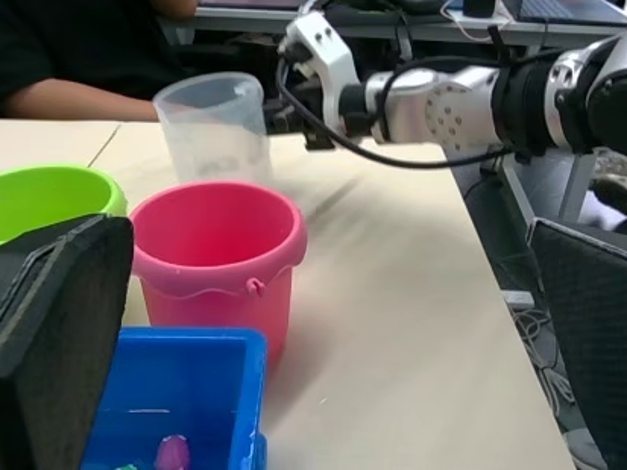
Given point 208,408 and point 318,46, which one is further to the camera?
point 318,46

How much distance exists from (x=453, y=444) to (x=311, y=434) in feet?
0.28

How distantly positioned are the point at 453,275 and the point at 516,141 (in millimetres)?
119

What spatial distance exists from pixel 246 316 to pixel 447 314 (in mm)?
180

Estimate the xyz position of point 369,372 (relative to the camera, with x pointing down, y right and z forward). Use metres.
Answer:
(0.092, 0.037, 0.407)

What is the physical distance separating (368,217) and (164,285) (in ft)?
0.92

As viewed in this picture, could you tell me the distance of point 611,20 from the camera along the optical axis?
3.655ft

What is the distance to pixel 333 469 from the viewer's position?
0.34 meters

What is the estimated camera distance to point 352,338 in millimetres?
433

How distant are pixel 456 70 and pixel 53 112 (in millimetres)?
628

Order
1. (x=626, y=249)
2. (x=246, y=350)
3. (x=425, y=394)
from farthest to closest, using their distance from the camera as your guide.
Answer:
(x=425, y=394), (x=246, y=350), (x=626, y=249)

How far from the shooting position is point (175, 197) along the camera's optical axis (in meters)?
0.41

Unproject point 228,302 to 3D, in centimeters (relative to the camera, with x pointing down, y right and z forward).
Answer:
(3.6, -4.7, 32.8)

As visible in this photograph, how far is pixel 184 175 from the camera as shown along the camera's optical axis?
1.624 feet

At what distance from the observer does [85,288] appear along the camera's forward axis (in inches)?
3.07

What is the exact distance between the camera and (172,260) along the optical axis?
0.40 metres

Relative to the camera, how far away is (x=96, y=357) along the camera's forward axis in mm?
83

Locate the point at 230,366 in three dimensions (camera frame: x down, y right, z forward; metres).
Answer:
(0.063, -0.041, 0.291)

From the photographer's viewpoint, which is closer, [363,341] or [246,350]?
[246,350]

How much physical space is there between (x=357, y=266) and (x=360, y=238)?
0.04 meters

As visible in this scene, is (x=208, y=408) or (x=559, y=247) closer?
(x=559, y=247)

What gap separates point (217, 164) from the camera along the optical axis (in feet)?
1.58

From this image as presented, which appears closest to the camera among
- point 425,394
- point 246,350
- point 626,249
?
point 626,249
